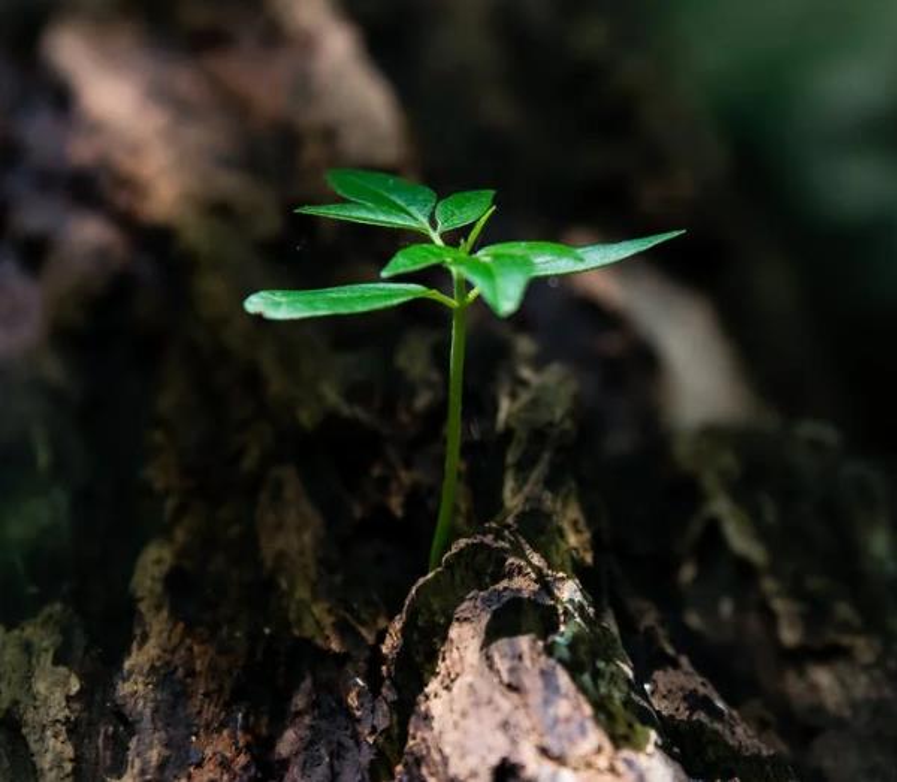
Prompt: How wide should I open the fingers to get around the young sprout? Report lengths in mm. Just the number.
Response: 54

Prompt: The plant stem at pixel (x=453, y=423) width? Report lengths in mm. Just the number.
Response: 2

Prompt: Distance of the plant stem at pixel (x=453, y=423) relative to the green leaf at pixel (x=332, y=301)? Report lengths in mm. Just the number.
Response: 32

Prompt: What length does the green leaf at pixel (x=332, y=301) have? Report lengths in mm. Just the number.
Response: 27

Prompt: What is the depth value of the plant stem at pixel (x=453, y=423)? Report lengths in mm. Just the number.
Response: 219

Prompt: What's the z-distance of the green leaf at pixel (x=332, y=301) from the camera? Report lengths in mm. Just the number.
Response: 198

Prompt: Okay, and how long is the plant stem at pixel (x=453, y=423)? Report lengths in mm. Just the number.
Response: 45

